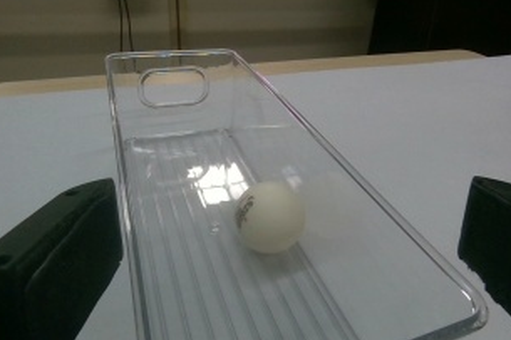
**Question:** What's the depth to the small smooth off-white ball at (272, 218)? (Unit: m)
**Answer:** It's about 0.193 meters away.

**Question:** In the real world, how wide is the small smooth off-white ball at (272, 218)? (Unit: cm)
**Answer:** Around 3.8 centimeters, I'd say.

